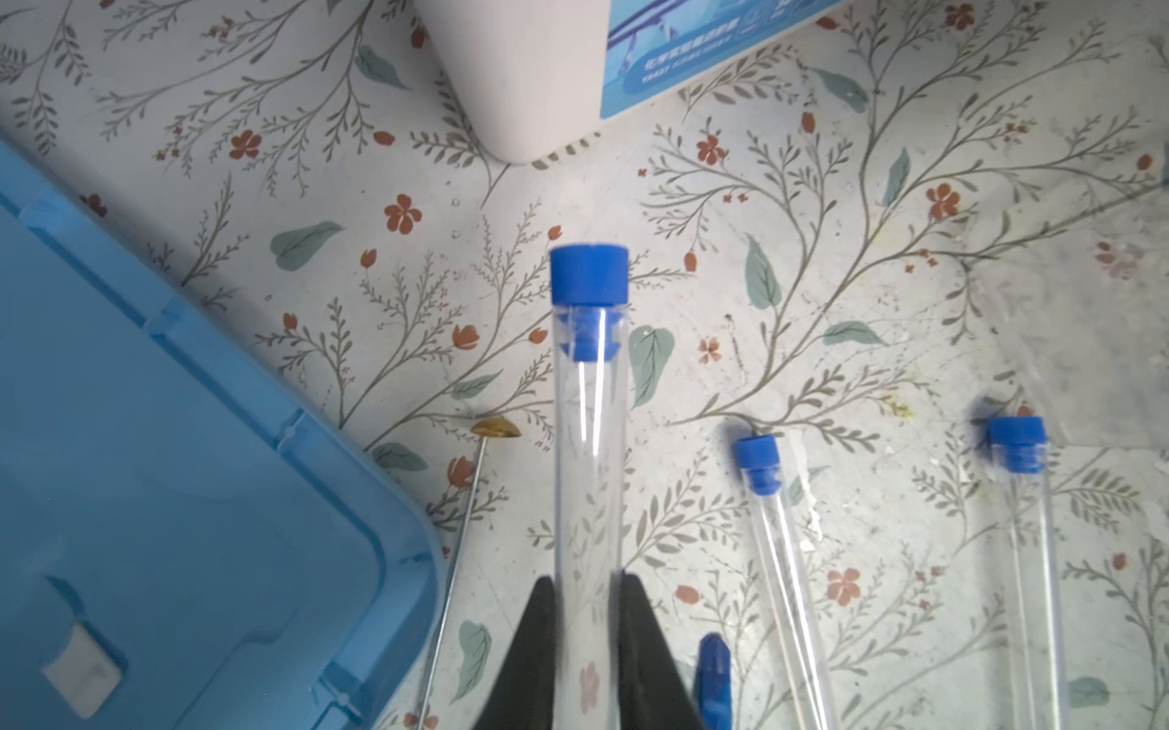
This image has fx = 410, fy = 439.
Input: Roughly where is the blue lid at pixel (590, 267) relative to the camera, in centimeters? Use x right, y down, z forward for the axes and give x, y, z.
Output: 0.1, -1.6, 7.3
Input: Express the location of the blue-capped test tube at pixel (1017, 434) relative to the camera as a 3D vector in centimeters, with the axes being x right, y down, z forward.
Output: 16.7, 2.5, 15.9
